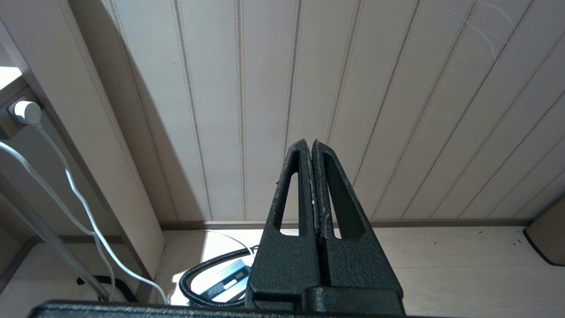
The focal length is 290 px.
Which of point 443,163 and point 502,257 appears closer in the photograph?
point 443,163

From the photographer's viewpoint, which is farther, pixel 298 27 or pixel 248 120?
pixel 248 120

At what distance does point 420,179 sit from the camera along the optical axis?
3.470 feet

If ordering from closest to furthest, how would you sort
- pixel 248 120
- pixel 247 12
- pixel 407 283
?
pixel 247 12 → pixel 248 120 → pixel 407 283

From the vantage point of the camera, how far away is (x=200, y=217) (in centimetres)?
120.1

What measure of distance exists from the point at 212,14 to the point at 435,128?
708 millimetres

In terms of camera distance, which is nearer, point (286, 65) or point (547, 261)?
point (286, 65)

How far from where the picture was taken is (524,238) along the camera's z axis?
1264mm

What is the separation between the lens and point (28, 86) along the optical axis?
47.6 centimetres

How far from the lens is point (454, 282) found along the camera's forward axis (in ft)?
3.668

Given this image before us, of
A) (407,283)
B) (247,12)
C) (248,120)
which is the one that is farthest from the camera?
(407,283)

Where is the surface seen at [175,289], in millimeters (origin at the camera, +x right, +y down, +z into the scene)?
(-399, 475, 1041)

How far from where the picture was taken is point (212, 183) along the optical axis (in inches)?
41.10

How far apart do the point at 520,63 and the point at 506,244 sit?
89.2 cm

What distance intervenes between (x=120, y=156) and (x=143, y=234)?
0.970ft

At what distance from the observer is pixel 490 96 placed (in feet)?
2.586

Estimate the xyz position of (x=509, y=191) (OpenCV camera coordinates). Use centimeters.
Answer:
(89.1, 12.2, 111.5)

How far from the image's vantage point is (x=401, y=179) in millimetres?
1063

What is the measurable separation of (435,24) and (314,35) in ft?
0.913

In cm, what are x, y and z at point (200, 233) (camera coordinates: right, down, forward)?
(-35.3, 30.8, 119.2)

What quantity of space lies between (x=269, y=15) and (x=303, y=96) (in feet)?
0.758

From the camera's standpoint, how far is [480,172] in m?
1.030

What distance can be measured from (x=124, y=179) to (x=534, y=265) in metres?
1.610
